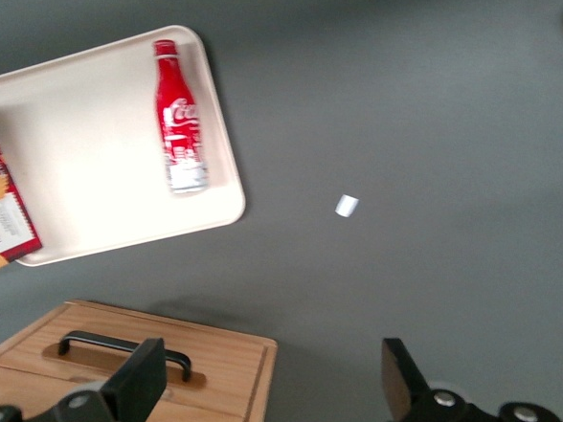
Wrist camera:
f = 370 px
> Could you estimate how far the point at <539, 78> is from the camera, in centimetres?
46.1 cm
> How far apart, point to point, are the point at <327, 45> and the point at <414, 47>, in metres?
0.110 m
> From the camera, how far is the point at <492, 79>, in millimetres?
467 mm
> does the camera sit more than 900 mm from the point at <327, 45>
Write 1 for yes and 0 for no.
0
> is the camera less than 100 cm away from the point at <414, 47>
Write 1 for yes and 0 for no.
1
